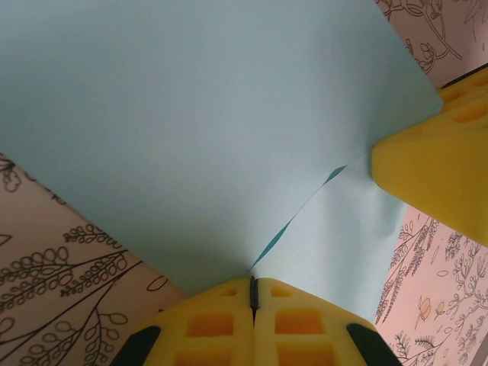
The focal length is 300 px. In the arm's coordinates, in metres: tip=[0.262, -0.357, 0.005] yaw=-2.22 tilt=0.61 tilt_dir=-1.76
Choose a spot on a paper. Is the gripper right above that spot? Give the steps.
Paper: pixel (187, 122)
Going straight down, the gripper lands at: (251, 291)
Offset right in the picture ≈ -0.019 m
Offset up in the picture ≈ 0.052 m
Picture right, in the arm's axes = (cos(yaw), sin(yaw)) = (cos(-2.22), sin(-2.22)) = (-0.605, -0.797)
Picture up, in the arm's axes = (-sin(yaw), cos(yaw)) = (0.797, -0.605)
Move = offset right × picture right + offset up × picture up = -0.019 × (-0.605, -0.797) + 0.052 × (0.797, -0.605) = (0.053, -0.016) m
Target = tip + move = (0.262, -0.357) + (0.053, -0.016) = (0.315, -0.373) m
Distance to move = √(0.053² + (-0.016)²) = 0.055 m
Lined up (within 0.02 m)? 0.055 ≥ 0.02, so no
